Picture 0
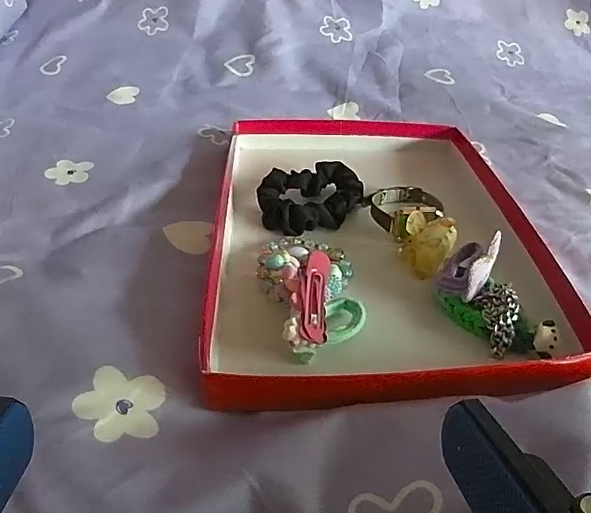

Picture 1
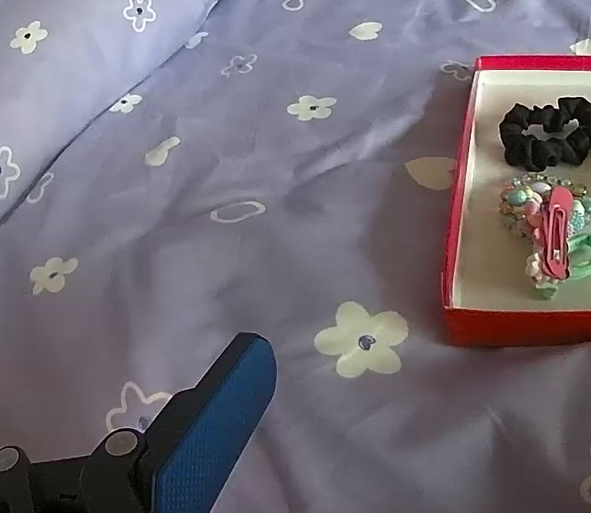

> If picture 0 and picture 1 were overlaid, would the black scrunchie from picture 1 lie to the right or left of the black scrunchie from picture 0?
right
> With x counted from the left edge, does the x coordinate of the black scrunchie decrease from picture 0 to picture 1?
no
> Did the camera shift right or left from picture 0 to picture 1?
left
